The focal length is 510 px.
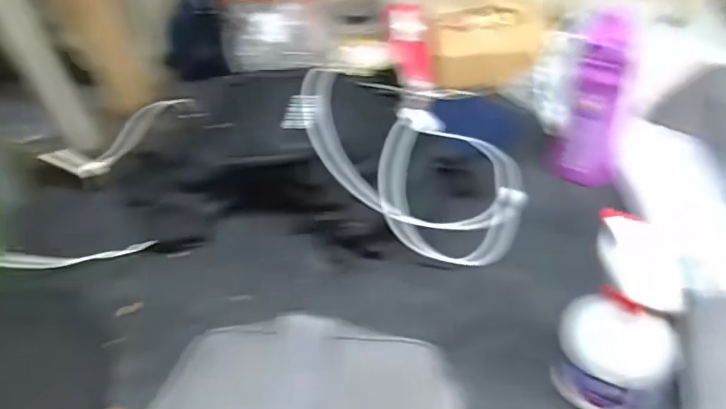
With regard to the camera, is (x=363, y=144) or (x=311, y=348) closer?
(x=311, y=348)

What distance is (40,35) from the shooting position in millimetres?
1149

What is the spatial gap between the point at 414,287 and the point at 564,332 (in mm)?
210

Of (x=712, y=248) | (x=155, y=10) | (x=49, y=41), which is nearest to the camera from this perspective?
(x=712, y=248)

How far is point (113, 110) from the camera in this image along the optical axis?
4.151 ft

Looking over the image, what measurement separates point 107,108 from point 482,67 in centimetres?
91.6

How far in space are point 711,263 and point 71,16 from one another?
130.2 cm

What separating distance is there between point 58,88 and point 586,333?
1.254 meters

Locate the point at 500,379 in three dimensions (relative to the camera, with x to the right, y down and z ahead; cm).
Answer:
(14.4, 18.2, 52.7)

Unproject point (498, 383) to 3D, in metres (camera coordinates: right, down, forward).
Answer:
(0.140, 0.185, 0.524)

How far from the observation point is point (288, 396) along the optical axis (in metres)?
0.478

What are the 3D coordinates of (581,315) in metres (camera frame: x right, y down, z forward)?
(0.199, 0.101, 0.461)

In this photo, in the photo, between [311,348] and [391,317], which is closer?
[311,348]

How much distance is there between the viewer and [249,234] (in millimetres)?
713

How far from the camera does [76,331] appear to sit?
2.085 ft

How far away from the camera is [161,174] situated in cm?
80.1

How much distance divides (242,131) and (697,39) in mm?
784

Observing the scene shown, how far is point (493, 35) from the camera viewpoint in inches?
37.10

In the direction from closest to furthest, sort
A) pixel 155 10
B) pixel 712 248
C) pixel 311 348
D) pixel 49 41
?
pixel 311 348
pixel 712 248
pixel 49 41
pixel 155 10

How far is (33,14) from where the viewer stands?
112.7cm

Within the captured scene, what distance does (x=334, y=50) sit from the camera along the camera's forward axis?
3.064 ft

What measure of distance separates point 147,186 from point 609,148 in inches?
26.84

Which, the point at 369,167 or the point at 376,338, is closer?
the point at 376,338
